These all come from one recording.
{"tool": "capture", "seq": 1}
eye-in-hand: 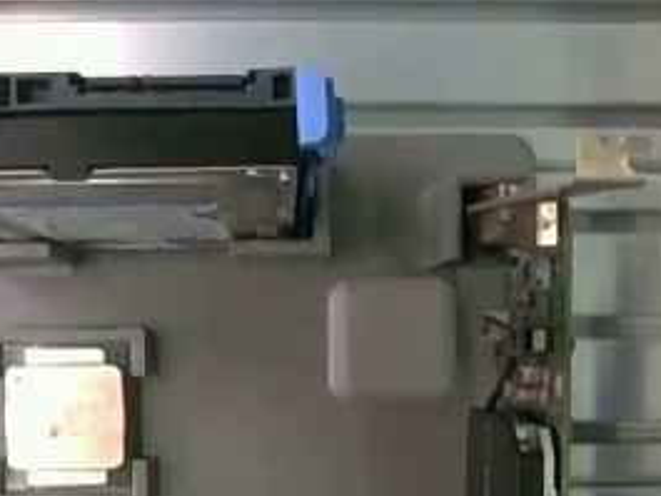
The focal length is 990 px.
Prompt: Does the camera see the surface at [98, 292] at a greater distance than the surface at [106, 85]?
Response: yes

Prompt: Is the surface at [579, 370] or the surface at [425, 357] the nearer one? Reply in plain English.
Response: It looks like the surface at [425, 357] is nearer.

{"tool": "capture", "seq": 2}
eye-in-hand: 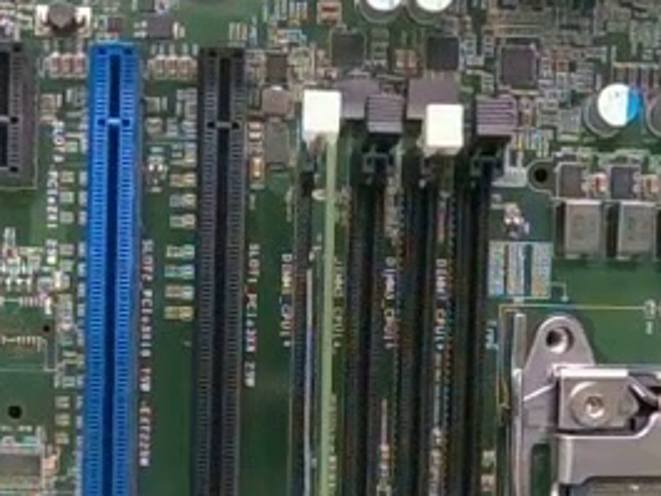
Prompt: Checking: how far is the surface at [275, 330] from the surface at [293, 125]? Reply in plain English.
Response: About 4.0 cm, straight-line.

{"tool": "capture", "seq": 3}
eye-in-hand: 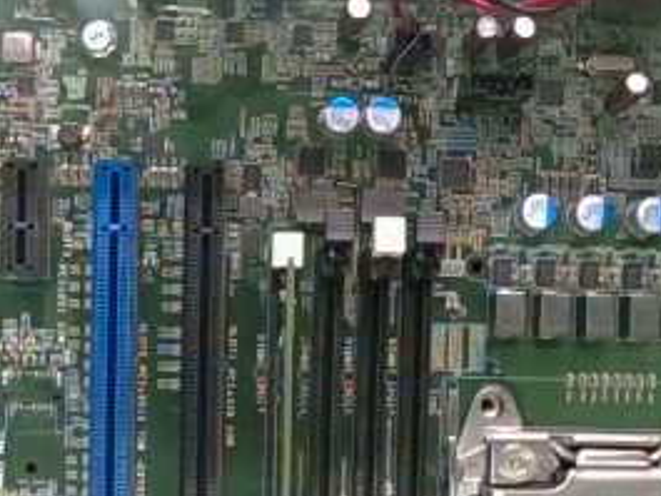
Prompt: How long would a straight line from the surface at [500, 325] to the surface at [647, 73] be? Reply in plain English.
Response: About 6.9 cm, straight-line.

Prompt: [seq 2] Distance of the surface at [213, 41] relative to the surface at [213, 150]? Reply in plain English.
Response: It's about 2.3 cm.

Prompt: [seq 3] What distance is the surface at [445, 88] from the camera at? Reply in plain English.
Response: That's 23.6 cm.

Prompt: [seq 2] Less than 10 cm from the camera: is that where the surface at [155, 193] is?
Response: no

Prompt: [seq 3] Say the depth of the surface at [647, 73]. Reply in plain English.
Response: About 24.0 cm.

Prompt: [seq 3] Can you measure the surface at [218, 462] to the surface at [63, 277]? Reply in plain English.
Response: I'd say 5.6 cm.

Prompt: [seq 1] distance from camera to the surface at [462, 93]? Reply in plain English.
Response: Close to 38.2 cm.

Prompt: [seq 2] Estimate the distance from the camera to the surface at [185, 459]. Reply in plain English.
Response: About 19.0 cm from the camera.

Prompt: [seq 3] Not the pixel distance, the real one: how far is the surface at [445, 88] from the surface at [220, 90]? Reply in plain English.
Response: Roughly 5.2 cm in a straight line.

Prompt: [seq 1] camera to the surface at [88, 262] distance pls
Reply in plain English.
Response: 36.2 cm from the camera.

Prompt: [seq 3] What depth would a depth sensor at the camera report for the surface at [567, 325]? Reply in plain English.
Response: Close to 22.8 cm.

